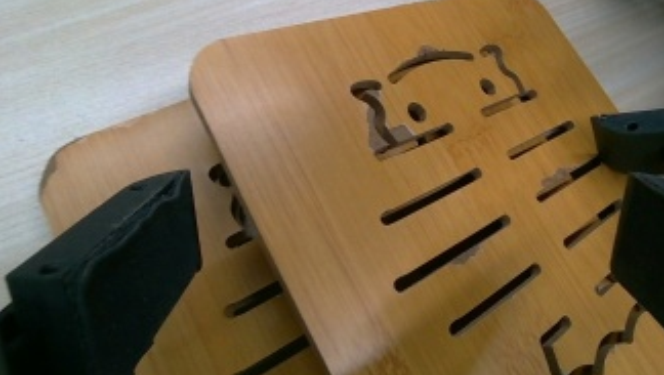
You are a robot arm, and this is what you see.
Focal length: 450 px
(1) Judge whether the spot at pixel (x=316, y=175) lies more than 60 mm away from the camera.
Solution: Yes.
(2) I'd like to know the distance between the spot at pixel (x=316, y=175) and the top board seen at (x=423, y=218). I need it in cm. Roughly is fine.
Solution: 3 cm.
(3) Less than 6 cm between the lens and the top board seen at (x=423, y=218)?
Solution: No.
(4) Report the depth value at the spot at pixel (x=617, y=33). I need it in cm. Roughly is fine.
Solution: 18 cm.
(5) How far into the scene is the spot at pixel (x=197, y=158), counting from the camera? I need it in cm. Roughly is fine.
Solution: 12 cm.
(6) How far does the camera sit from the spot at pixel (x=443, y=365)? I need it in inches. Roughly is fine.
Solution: 4 in.
